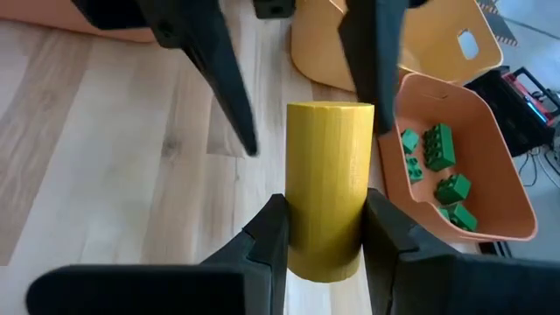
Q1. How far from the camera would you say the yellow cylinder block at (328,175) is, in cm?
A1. Roughly 8.9 centimetres.

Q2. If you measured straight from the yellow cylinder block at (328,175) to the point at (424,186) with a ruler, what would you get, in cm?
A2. Approximately 34.5 centimetres.

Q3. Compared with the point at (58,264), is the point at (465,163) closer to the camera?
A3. no

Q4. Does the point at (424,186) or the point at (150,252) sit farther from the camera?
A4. My answer is the point at (424,186).

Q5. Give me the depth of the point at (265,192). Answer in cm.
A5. 30.3 centimetres.

